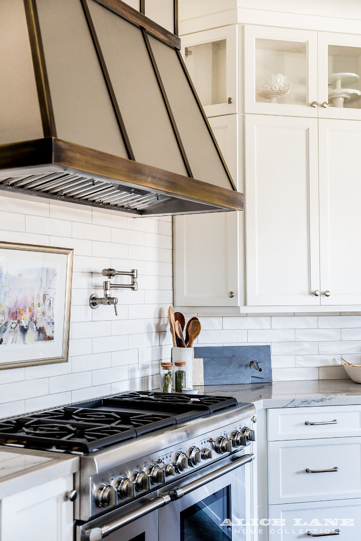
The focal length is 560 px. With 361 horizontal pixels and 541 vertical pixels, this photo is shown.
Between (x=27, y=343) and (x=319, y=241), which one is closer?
(x=27, y=343)

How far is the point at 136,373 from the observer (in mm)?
2889

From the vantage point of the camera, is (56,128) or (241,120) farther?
(241,120)

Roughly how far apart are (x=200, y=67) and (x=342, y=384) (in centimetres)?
199

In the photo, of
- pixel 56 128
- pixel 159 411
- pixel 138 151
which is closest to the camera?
pixel 56 128

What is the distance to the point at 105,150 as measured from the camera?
1.73 metres

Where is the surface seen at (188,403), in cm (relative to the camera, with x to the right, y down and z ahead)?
(3, 56, 236)

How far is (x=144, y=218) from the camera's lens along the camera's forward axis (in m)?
2.98

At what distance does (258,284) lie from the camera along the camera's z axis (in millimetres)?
3000

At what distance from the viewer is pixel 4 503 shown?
1.39 meters

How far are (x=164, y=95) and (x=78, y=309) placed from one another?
3.26ft

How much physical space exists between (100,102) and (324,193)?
5.39 ft

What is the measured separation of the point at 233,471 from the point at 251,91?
1.96 m

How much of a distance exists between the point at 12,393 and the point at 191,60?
2090 millimetres

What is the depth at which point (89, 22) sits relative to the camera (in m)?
1.96

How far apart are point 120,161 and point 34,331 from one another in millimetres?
852

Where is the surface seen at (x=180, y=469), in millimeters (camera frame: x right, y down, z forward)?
(-1, 686, 1923)

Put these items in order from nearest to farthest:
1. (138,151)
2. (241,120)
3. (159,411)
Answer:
(138,151)
(159,411)
(241,120)

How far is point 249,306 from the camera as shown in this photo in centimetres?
300

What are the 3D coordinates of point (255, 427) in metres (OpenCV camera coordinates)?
(0.36, 0.75, 2.64)

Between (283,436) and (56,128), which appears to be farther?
(283,436)

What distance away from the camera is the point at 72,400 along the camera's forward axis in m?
2.43

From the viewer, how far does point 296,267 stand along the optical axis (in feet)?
9.95
